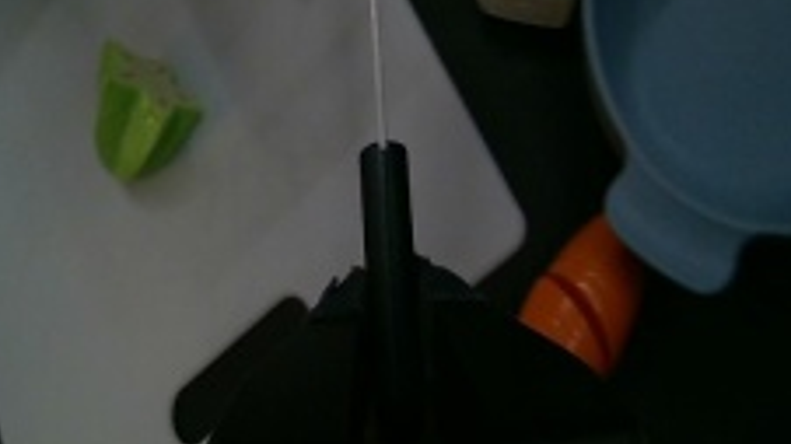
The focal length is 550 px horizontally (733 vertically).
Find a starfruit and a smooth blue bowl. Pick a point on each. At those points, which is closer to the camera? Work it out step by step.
Starfruit: pixel (148, 113), depth ≈ 26.0 cm
Smooth blue bowl: pixel (740, 43), depth ≈ 21.6 cm
Compare the depths: 21.6 < 26.0
Answer: smooth blue bowl
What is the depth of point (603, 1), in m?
0.20
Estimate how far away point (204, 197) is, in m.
0.28
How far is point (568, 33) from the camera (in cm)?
24.4
